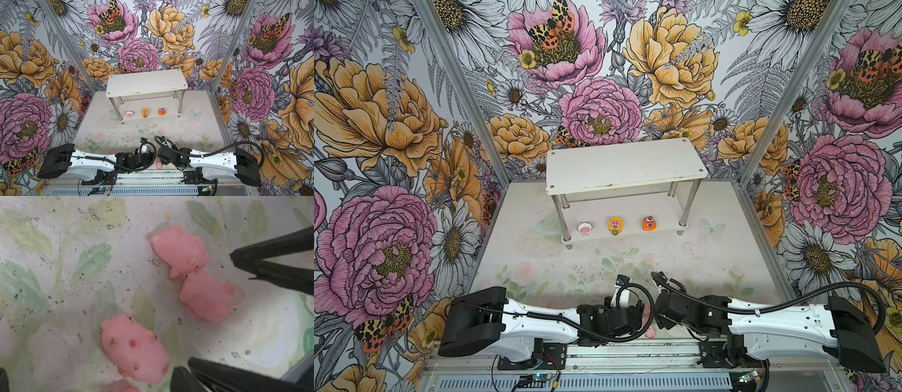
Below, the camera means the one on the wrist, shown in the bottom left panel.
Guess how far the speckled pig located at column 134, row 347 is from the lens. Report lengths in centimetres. 15 centimetres
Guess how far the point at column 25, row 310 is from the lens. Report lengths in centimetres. 14 centimetres
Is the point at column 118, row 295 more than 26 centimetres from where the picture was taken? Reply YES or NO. NO
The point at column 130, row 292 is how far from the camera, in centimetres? 19 centimetres
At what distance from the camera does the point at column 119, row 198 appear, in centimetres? 20 centimetres
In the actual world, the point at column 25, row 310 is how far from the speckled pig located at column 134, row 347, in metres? 0.08 metres
